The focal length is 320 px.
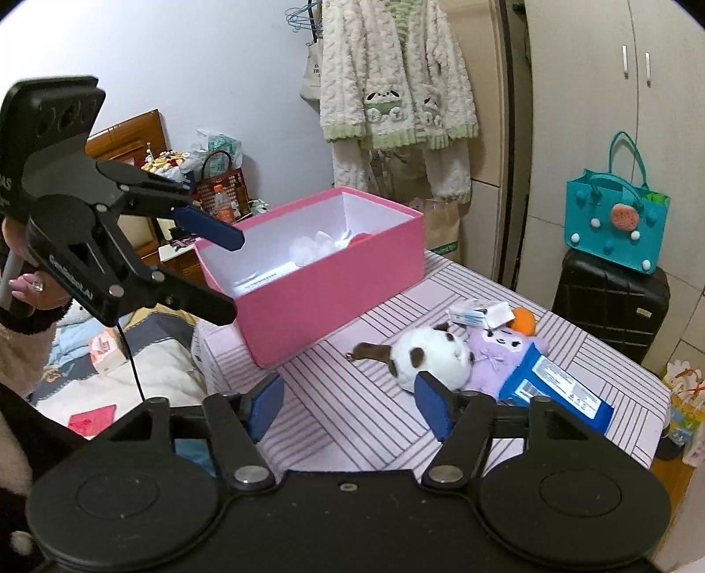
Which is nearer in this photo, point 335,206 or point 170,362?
point 335,206

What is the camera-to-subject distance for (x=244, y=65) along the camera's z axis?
1.11m

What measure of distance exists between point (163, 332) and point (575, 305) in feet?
3.86

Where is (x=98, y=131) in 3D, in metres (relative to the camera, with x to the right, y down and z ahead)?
(-1.028, -0.726, 0.919)

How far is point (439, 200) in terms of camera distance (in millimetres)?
1177

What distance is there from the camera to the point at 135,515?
0.04 meters

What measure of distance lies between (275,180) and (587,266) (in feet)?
4.46

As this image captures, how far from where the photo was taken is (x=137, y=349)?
2.596 ft

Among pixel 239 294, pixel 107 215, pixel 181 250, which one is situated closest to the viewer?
pixel 107 215

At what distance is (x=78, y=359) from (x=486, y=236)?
1622mm

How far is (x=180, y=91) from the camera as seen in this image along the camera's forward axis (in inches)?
40.85

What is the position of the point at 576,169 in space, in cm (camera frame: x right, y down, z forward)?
(70.3, -42.0, 76.3)

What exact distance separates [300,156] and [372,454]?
4.937 feet

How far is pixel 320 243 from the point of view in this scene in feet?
1.79

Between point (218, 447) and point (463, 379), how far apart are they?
0.27 m

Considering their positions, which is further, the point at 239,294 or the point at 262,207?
the point at 262,207

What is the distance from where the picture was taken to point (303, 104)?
4.439 feet

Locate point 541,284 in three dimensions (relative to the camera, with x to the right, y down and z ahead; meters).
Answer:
(0.723, -0.080, 1.071)

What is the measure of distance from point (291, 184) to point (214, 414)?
63.07 inches

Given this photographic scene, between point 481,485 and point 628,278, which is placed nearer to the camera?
point 481,485

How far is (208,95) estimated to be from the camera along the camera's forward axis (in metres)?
1.11

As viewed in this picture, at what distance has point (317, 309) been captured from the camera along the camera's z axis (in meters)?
0.40

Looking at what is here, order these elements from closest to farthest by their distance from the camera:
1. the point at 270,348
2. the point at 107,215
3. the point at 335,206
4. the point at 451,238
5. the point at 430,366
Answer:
the point at 107,215, the point at 430,366, the point at 270,348, the point at 335,206, the point at 451,238
